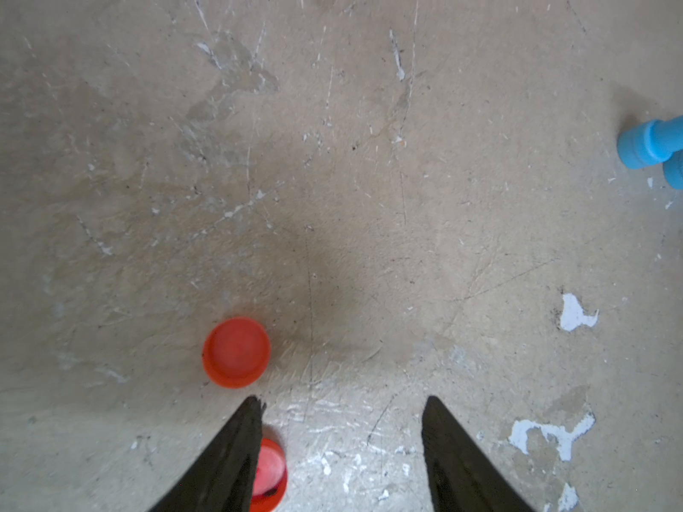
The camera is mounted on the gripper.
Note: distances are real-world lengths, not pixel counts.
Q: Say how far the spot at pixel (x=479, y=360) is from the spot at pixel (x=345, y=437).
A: About 3.1 inches, straight-line.
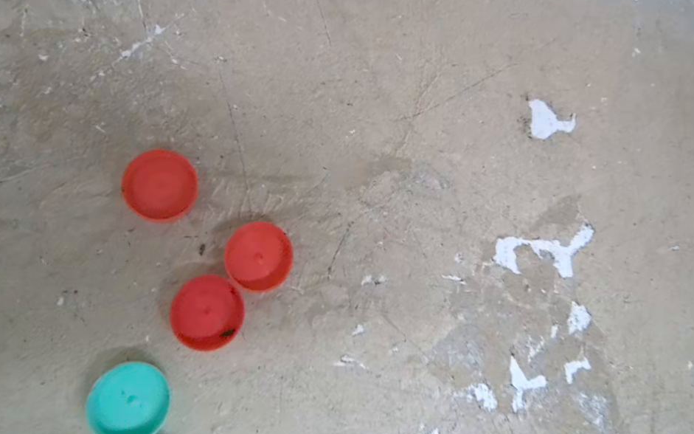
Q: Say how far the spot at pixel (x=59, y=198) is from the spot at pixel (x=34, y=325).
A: About 1.7 inches, straight-line.
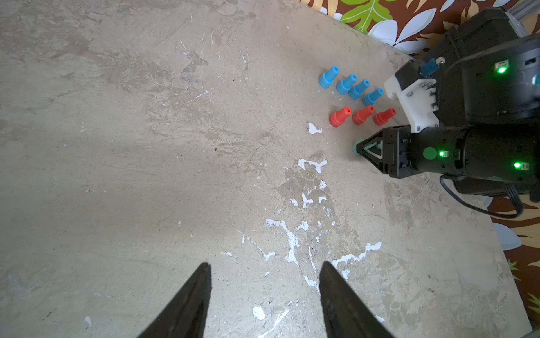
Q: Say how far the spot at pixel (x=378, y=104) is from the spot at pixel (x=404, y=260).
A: About 12.6 inches, straight-line.
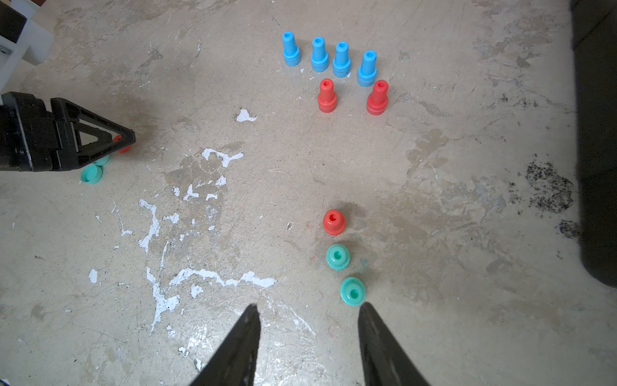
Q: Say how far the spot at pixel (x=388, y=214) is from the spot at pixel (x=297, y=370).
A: About 7.2 inches, straight-line.
